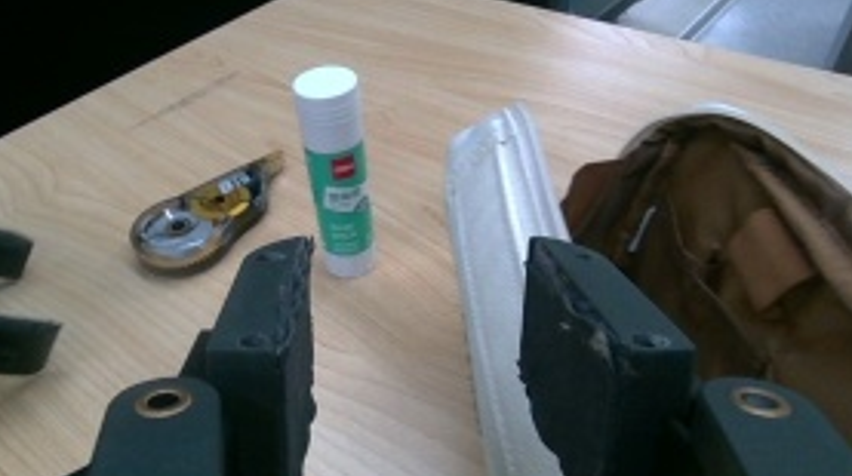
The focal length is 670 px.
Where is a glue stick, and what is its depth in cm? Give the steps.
Location: (327, 99)
Opposite edges: (311, 175), (368, 166)
Apparent size = sqrt((368 - 311)**2 + (175 - 166)**2) = 58 px
Actual size ~ 2.4 cm
Depth = focal length * actual size / apparent size = 670 * 2.4 / 58 = 27.7 cm
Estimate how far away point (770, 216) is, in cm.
18.3
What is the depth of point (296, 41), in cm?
51.0
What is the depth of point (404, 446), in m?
0.246
